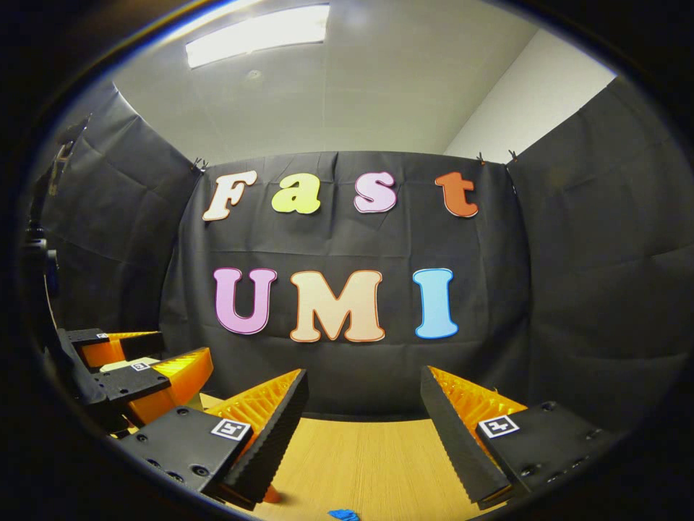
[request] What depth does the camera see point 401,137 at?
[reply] 2365mm
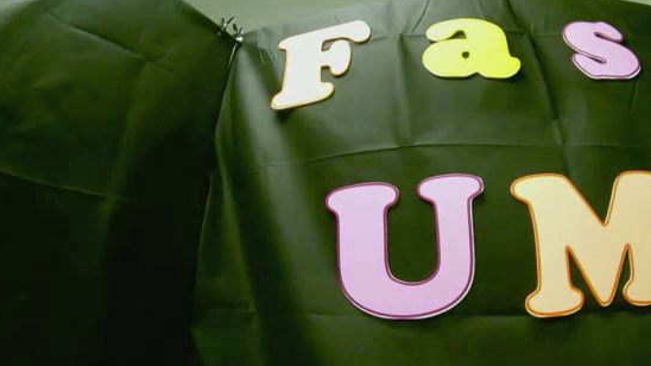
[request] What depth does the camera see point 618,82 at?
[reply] 638mm
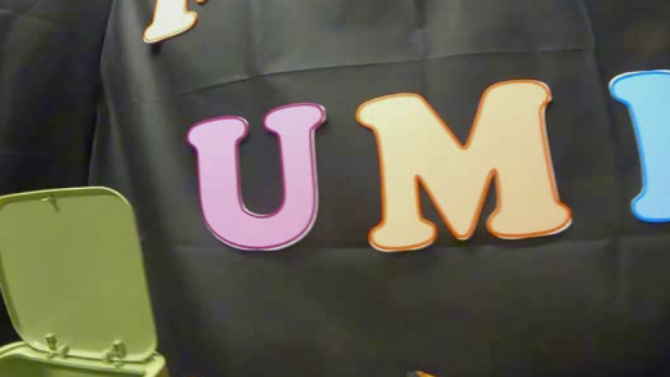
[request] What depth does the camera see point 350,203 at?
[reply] 830mm
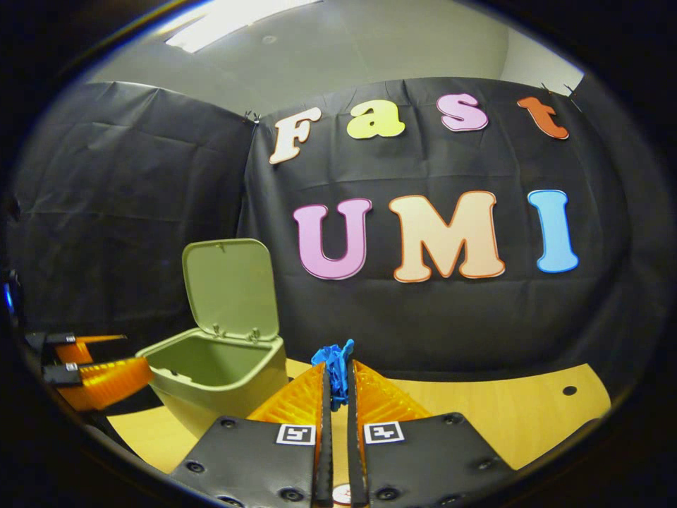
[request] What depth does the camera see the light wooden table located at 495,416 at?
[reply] 323mm
